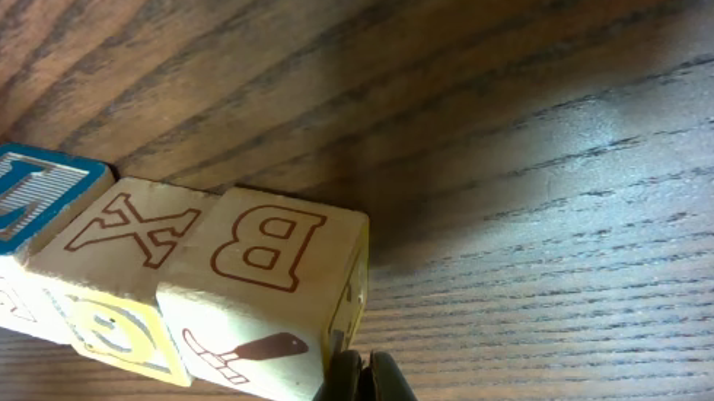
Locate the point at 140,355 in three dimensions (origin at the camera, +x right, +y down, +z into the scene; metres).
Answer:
(-0.045, 0.032, 0.097)

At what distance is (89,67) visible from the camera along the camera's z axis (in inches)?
3.62

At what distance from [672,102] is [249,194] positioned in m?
0.075

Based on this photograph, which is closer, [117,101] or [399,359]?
[117,101]

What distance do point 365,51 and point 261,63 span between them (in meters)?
0.019

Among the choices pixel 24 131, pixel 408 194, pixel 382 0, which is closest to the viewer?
pixel 382 0

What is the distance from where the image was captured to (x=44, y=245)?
9.4 cm

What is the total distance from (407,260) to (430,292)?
0.035 feet

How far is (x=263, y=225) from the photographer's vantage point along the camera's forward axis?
0.301 ft

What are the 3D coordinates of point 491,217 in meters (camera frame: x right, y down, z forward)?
(0.025, 0.003, 0.088)

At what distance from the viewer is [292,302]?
0.257 ft

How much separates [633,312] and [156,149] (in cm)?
10.4

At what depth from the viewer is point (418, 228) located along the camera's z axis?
0.310ft

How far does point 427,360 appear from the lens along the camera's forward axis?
0.407 ft

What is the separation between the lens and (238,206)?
9.6 cm

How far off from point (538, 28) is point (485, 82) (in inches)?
0.41

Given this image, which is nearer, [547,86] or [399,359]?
[547,86]

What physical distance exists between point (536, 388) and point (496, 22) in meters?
0.093

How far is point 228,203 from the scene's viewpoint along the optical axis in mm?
96

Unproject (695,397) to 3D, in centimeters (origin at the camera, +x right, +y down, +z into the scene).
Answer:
(7.6, 4.4, 10.3)

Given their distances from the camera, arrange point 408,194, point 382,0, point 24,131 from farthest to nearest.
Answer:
point 24,131
point 408,194
point 382,0

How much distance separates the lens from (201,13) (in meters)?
0.078

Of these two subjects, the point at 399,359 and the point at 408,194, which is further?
the point at 399,359
